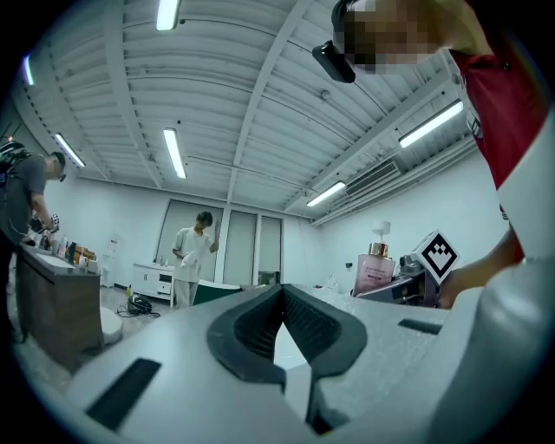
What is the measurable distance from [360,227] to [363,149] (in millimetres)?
2371

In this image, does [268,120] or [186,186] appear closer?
[268,120]

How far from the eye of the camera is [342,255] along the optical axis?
3.88m

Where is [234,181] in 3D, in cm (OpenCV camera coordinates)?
(-103.8, -93.6, 291.2)

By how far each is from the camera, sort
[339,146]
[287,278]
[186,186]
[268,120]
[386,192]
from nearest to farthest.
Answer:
[268,120], [339,146], [386,192], [186,186], [287,278]

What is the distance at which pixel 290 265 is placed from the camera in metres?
4.11

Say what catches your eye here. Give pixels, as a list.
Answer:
- bottle (375,269)

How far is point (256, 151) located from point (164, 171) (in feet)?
8.21

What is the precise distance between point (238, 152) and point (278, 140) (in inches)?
28.27

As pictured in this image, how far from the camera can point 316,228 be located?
503.6 cm

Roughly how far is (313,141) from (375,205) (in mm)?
2507

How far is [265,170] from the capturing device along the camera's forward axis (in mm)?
2772

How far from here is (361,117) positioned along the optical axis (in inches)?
57.81

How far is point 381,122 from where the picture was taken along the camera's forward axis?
138.3 cm

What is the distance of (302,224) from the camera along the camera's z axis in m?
4.81

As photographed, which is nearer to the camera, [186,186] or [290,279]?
[186,186]

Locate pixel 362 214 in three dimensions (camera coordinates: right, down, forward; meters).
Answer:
(2.454, -0.203, 3.487)

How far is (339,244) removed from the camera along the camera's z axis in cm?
410.5
